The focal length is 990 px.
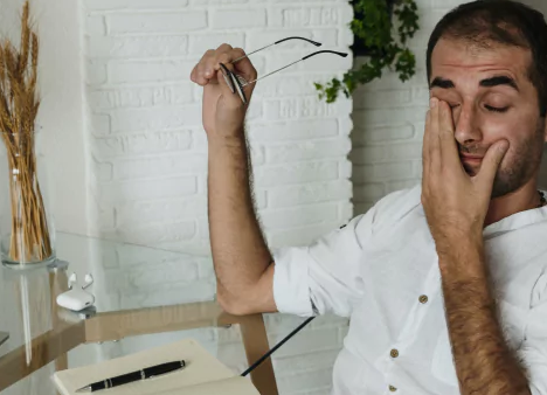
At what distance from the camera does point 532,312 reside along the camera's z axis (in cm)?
133

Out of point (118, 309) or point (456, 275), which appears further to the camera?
point (118, 309)

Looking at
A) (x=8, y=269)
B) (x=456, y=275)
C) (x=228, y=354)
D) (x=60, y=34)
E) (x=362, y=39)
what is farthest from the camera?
(x=362, y=39)

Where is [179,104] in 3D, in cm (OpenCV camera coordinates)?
(-24, -24, 256)

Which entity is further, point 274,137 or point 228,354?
point 274,137

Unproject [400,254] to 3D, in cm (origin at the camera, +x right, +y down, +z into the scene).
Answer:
(20, 9, 156)

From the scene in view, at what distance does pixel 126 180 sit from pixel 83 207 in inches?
5.0

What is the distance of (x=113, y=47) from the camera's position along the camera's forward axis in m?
2.45

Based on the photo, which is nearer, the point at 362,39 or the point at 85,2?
the point at 85,2

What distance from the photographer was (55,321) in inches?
68.3

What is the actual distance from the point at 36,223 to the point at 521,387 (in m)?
1.11

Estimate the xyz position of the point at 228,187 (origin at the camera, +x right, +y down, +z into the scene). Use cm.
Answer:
(-8, -2, 176)

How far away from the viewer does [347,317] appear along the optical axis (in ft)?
5.70

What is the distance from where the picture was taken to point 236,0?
2.57m

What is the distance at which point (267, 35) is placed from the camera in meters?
2.63

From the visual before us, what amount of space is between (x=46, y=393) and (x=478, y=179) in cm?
70

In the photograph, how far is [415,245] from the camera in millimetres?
1553

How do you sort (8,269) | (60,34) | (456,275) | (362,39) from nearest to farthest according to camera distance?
(456,275) → (8,269) → (60,34) → (362,39)

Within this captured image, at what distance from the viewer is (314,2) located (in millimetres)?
2680

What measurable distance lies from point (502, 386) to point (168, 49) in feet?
5.04

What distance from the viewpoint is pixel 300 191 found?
9.16 ft

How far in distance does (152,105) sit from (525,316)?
4.58ft

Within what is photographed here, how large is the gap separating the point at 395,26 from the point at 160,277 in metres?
1.48
